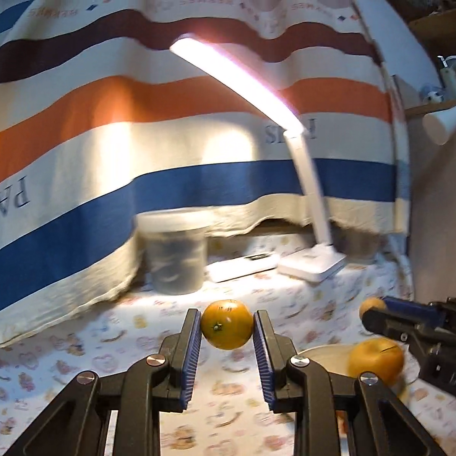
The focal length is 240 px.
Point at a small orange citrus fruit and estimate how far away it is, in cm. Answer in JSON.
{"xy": [226, 324], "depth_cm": 10.9}
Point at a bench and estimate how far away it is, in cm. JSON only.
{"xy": [222, 408], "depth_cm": 26.8}
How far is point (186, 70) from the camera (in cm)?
26.9
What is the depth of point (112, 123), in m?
0.210
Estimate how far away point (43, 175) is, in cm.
19.0
